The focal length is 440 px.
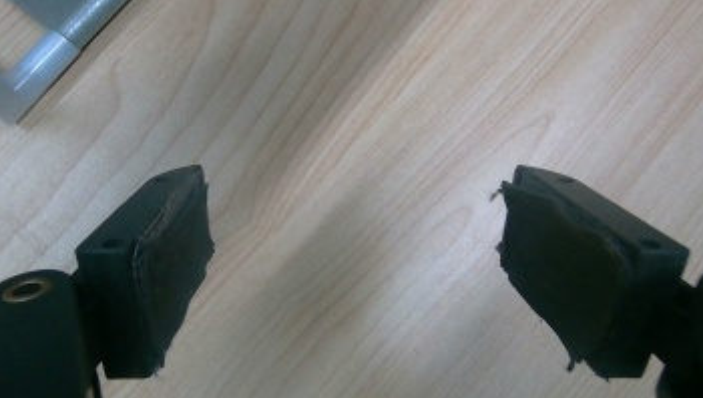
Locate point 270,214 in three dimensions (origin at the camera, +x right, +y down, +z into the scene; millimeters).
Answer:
(-30, 6, 157)

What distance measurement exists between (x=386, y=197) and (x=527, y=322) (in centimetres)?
7.0

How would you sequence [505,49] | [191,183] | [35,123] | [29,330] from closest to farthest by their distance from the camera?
1. [29,330]
2. [191,183]
3. [35,123]
4. [505,49]

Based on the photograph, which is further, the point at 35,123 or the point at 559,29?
the point at 559,29

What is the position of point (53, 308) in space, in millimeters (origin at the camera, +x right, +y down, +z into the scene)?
(-47, 17, 66)

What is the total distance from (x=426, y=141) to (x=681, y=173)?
0.336 ft

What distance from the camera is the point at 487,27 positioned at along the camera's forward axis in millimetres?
174

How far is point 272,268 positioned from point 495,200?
87 millimetres

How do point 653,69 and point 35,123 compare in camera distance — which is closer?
point 35,123

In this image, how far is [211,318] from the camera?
15.1 centimetres

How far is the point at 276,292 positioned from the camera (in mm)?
155

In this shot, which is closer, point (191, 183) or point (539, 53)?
point (191, 183)

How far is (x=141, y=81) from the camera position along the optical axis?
15.6 cm

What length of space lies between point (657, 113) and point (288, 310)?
0.163 meters

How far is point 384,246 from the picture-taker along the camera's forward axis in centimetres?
16.1

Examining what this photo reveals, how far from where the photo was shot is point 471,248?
16.4 cm

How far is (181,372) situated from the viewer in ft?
0.486

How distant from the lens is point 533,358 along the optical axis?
16.3 centimetres

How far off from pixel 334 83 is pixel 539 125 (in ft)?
0.264

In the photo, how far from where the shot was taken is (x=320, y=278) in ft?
0.514

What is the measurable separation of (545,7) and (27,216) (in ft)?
0.691

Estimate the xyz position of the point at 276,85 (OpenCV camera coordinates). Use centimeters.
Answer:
(-2.8, -4.2, 16.2)

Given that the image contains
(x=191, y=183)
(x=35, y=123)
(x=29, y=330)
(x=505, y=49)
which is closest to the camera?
(x=29, y=330)
